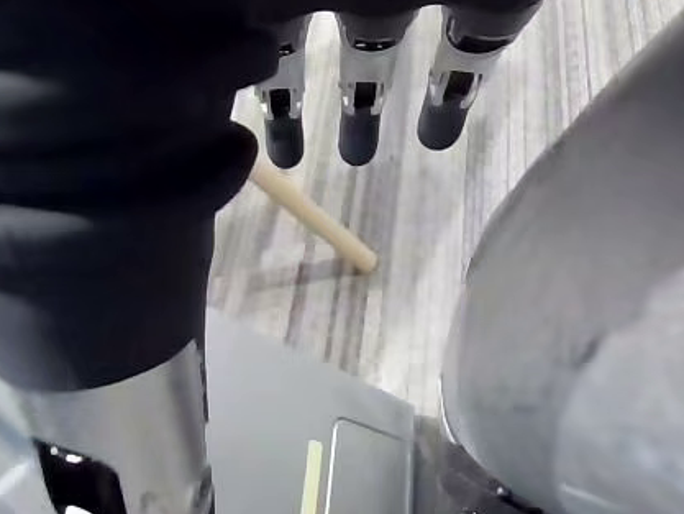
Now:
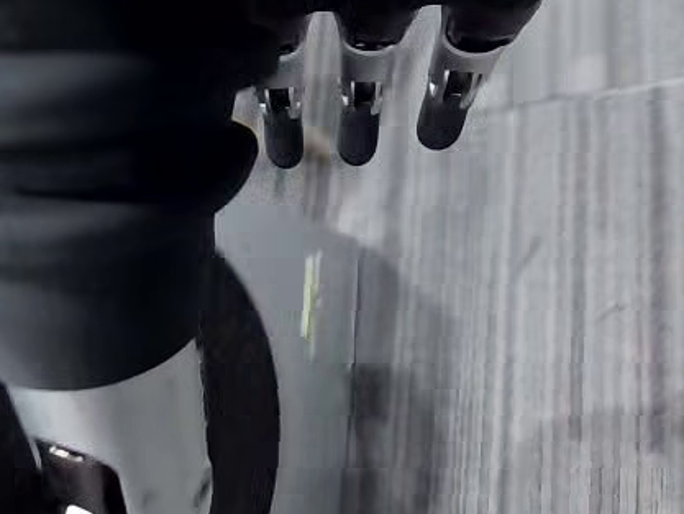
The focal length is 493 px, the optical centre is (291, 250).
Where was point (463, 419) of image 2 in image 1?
out of view
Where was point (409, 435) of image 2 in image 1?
out of view
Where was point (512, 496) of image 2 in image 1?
out of view
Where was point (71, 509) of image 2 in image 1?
on the gripper
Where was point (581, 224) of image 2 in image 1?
out of view
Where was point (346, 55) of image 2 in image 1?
on the gripper
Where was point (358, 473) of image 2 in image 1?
out of view
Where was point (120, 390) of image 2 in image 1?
on the gripper
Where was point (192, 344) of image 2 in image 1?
on the gripper
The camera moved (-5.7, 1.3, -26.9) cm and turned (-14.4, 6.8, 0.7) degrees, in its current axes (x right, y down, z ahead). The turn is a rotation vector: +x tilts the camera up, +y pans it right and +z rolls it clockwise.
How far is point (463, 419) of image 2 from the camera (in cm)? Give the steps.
Same point in image 1: out of view, so can't triangulate
Estimated depth ≈ 61.7 cm
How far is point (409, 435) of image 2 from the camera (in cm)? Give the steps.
Same point in image 1: out of view, so can't triangulate
Estimated depth ≈ 65.0 cm
